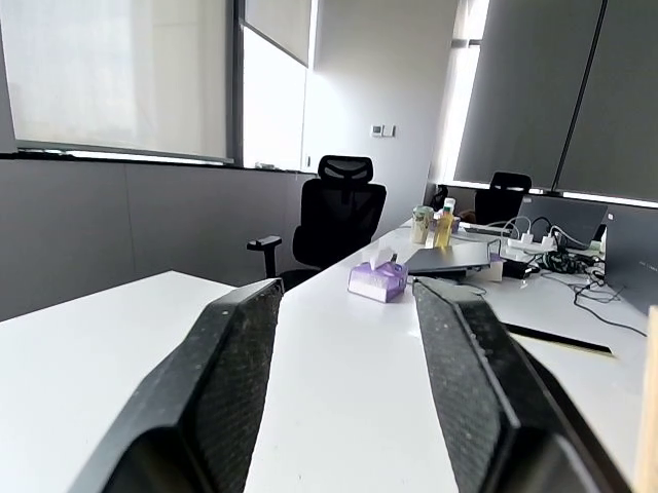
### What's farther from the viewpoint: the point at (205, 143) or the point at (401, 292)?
The point at (205, 143) is the more distant one.

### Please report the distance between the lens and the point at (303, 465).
Approximately 0.286 m.

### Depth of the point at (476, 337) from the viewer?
About 0.063 m.

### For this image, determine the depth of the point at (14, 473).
Depth: 0.246 m.

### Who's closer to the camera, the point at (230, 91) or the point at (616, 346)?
Looks like the point at (616, 346).

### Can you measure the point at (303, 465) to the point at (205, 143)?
It's about 1.691 m.

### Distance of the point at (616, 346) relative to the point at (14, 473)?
The distance is about 0.843 m.

